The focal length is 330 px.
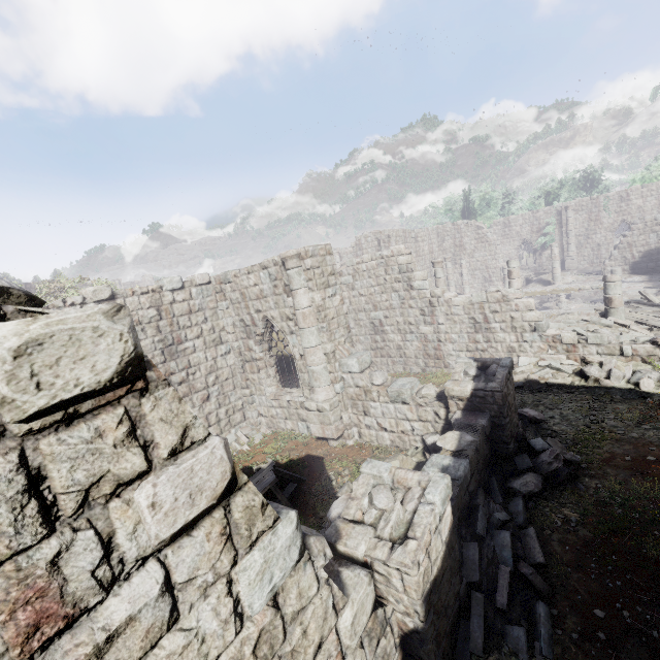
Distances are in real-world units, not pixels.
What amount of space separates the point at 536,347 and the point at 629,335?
2775 mm

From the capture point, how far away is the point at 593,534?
5.83 m

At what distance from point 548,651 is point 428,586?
6.76 ft

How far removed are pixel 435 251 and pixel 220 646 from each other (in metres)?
33.5

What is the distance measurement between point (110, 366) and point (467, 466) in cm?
651

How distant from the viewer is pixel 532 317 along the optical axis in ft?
41.0

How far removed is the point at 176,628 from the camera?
2.00m

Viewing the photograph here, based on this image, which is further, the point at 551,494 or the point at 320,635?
the point at 551,494

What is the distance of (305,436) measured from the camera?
11977mm

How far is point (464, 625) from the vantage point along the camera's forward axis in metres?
4.71

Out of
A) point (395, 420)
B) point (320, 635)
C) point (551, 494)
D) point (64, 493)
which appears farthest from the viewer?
point (395, 420)

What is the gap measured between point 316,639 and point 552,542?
510 centimetres

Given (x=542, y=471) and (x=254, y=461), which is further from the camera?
(x=254, y=461)

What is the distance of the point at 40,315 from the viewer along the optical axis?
1572 millimetres

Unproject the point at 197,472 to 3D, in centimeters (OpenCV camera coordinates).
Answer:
(-84, 90, 208)

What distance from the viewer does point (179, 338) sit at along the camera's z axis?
11750 mm

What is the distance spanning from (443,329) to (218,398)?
33.0 feet

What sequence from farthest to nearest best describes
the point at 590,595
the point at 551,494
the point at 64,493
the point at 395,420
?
1. the point at 395,420
2. the point at 551,494
3. the point at 590,595
4. the point at 64,493

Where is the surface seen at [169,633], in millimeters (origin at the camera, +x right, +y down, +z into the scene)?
(-956, 1810, 1967)

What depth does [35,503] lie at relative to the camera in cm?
153

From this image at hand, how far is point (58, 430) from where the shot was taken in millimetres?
1604

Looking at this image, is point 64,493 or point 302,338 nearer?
point 64,493

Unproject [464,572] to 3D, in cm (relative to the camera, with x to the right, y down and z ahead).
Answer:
(216, 389, 529)
